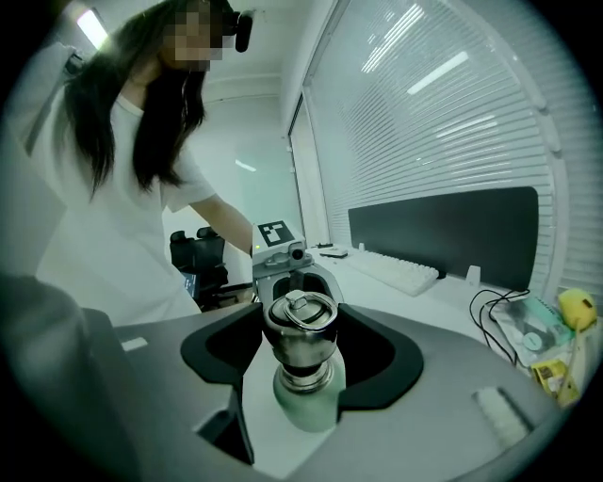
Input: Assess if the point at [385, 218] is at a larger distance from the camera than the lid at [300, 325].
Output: yes
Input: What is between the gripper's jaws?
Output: A bottle with a ring on top
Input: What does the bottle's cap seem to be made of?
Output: It seems to be made of shiny metal.
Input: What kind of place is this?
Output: It looks like an office with a white desk beside a wall of windows with blinds.
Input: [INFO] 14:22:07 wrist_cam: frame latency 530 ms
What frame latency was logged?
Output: 530 ms
